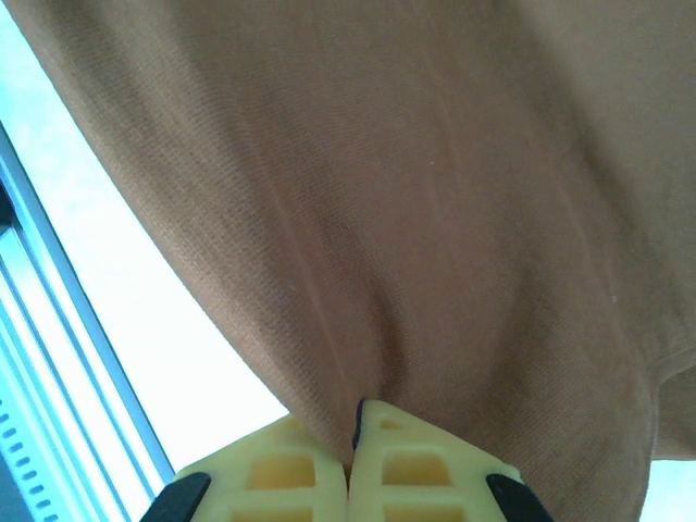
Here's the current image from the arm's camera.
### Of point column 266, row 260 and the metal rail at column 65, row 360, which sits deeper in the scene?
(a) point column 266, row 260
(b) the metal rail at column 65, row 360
b

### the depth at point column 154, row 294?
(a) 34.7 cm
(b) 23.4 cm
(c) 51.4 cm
b

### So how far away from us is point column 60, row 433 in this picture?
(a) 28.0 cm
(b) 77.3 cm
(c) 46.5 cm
a

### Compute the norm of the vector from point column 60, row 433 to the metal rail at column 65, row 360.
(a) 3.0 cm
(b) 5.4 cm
b

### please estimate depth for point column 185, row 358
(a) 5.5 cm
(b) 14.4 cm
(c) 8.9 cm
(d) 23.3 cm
d

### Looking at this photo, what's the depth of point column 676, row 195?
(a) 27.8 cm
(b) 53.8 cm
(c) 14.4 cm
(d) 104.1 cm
c

